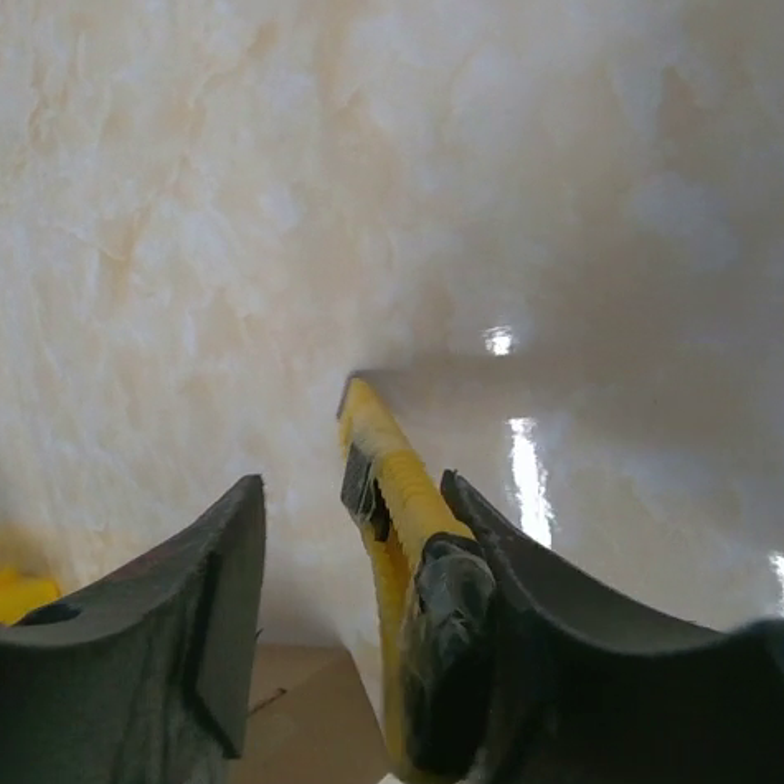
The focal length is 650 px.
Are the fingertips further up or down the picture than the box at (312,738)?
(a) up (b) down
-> (a)
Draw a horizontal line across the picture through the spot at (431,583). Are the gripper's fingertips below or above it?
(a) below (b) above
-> (b)
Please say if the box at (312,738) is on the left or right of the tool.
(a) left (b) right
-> (a)
